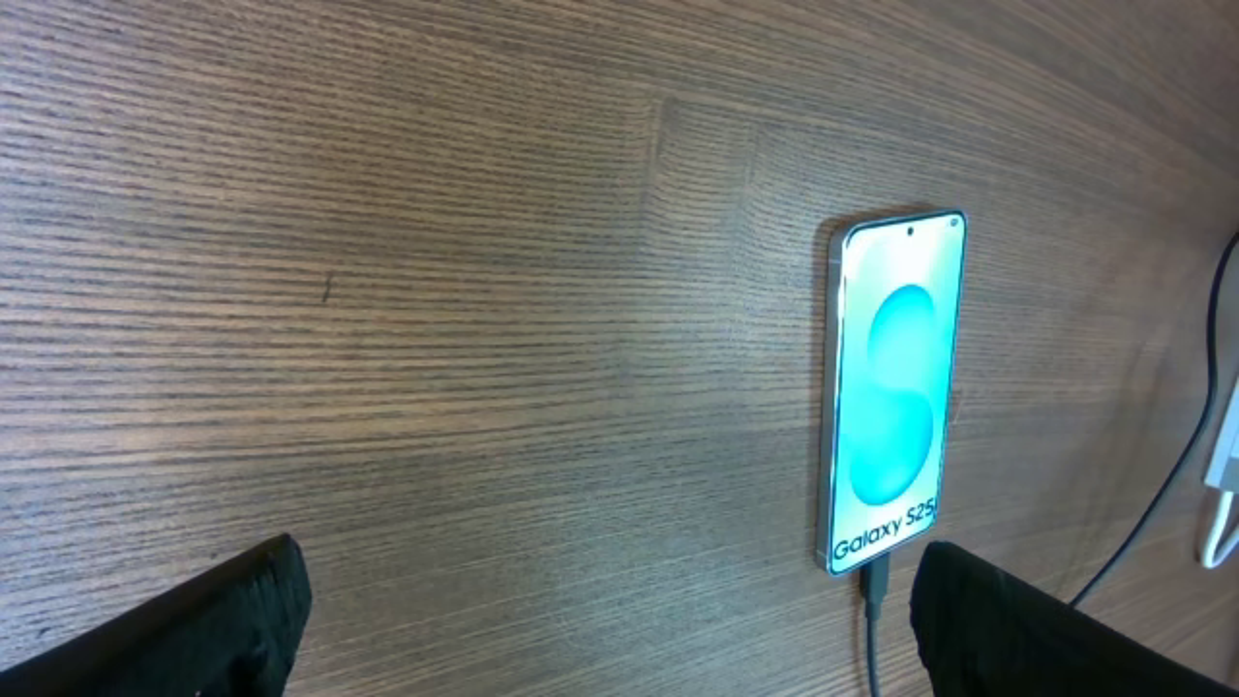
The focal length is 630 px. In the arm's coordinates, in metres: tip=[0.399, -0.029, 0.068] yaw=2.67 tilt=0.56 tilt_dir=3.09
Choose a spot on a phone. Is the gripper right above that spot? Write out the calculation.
Phone: pixel (897, 258)
Going straight down, the gripper lands at: (458, 410)
Error right in the image ≈ 0.163 m
Error up in the image ≈ 0.035 m
Image right, in the arm's axes = (cos(yaw), sin(yaw)) = (cos(2.67), sin(2.67)) = (-0.891, 0.454)
Image up, in the arm's axes = (-sin(yaw), cos(yaw)) = (-0.454, -0.891)
Move = error right × image right + error up × image up = 0.163 × (-0.891, 0.454) + 0.035 × (-0.454, -0.891) = (-0.161, 0.043) m
New position = tip + move = (0.399, -0.029) + (-0.161, 0.043) = (0.238, 0.014) m
Distance to move = √((-0.161)² + 0.043²) = 0.167 m
Lined up (within 0.02 m)? 0.167 ≥ 0.02, so no
